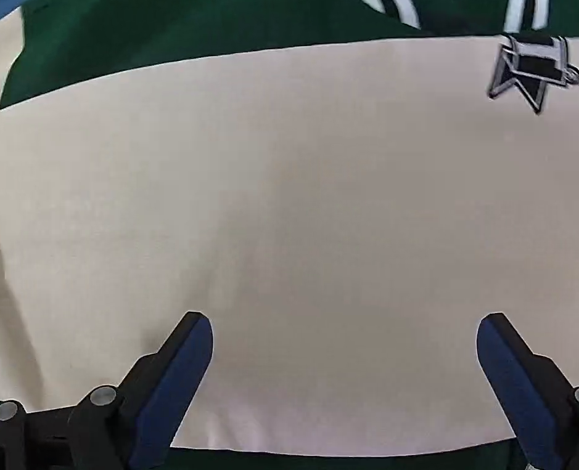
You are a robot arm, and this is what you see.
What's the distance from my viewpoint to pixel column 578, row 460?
around 1.7 inches
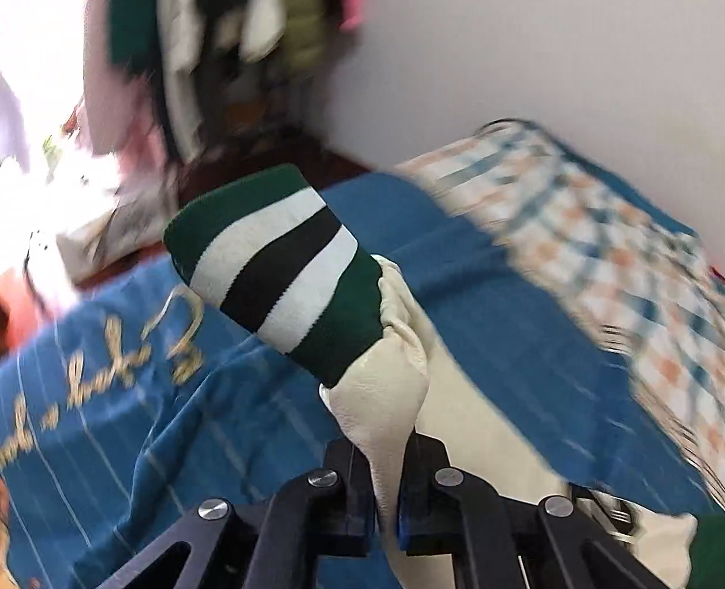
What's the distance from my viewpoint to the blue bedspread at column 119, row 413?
around 10.4 inches
